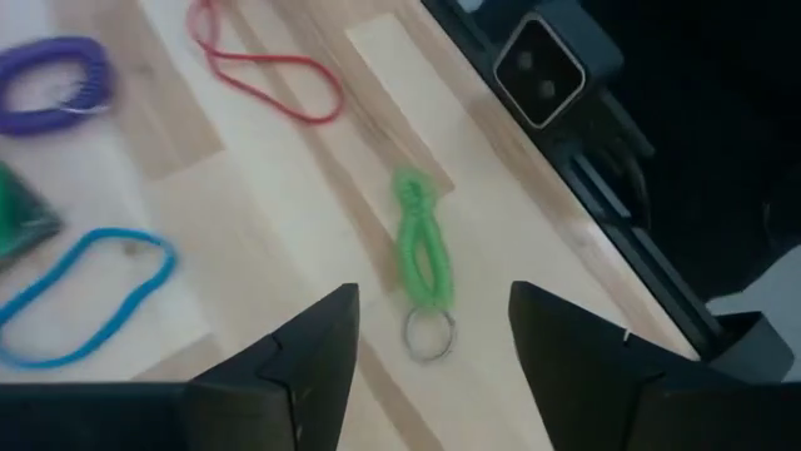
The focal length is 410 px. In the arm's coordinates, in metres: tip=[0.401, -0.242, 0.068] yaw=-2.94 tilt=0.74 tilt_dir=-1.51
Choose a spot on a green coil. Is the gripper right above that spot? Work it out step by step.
Green coil: at (421, 244)
Spot straight below the gripper: (405, 336)
Gap right in the image ≈ 0.007 m
Gap up in the image ≈ 0.041 m
Image right, in the arm's axes = (cos(yaw), sin(yaw)) = (cos(-2.94), sin(-2.94)) = (-0.980, -0.200)
Image up, in the arm's axes = (-sin(yaw), cos(yaw)) = (0.200, -0.980)
Move = gap right · image right + gap up · image up = 0.007 · (-0.980, -0.200) + 0.041 · (0.200, -0.980) = (0.001, -0.042) m
Target = tip + move = (0.401, -0.242) + (0.001, -0.042) = (0.402, -0.284) m
Length of the move = √(0.001² + (-0.042)²) = 0.042 m
Lined up (within 0.02 m)? 0.042 ≥ 0.02, so no
